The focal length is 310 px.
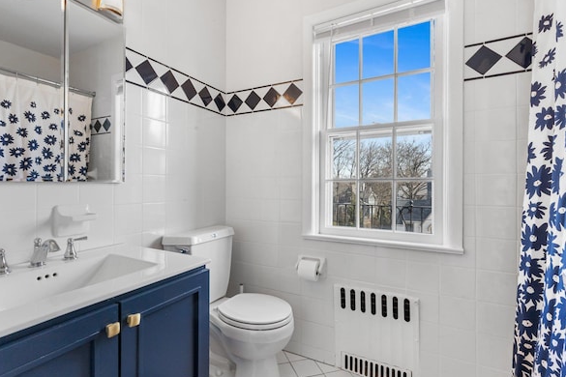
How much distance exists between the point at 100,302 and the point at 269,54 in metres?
1.84

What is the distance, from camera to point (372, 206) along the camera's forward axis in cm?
195

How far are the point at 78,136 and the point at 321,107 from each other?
55.0 inches

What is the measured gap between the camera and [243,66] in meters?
2.25

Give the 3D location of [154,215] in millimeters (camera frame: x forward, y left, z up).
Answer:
(1733, 731, -151)

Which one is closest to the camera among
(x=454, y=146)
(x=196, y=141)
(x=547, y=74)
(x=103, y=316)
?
(x=103, y=316)

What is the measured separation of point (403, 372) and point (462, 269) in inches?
26.5

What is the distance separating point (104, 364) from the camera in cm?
91

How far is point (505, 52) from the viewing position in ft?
5.06

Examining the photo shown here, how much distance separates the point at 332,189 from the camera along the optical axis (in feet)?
6.79

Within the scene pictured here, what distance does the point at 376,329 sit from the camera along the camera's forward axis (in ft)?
5.93

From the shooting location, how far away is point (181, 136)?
1906 mm

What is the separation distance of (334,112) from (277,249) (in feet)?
3.30

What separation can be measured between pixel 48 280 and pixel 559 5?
2063mm

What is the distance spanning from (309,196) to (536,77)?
1253 millimetres

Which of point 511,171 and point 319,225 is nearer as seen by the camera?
point 511,171

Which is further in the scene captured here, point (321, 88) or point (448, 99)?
point (321, 88)

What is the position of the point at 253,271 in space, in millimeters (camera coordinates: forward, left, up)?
(2212, 217, -592)

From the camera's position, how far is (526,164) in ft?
4.76

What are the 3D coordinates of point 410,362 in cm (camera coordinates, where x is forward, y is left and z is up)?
(174, -70, -96)

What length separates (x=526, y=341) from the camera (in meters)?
1.37

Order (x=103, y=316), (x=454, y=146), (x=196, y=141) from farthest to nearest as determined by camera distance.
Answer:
(x=196, y=141)
(x=454, y=146)
(x=103, y=316)

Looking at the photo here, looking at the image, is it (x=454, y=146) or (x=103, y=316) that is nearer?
(x=103, y=316)
